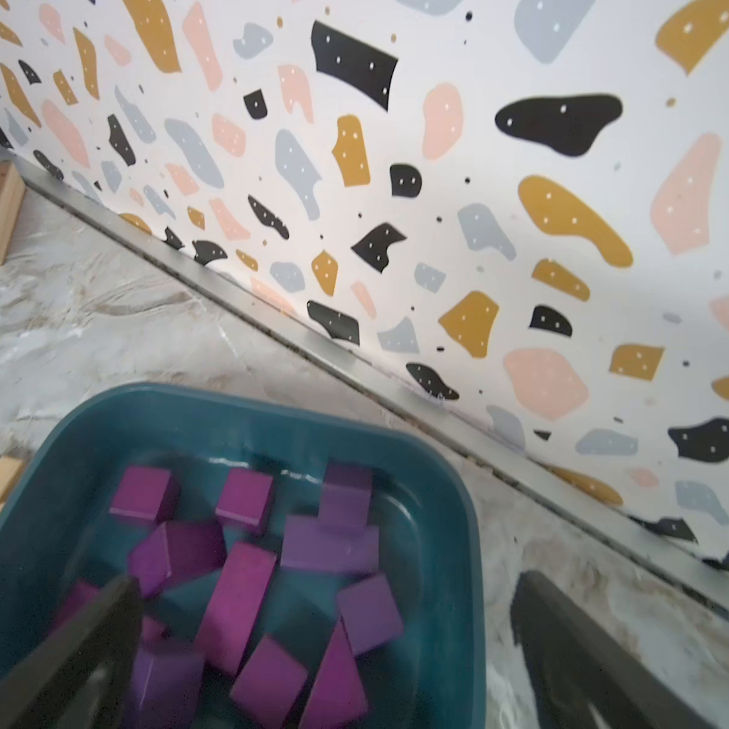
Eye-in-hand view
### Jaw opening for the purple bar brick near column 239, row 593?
roughly 2.8 centimeters

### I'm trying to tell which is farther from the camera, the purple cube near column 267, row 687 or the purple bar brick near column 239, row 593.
the purple bar brick

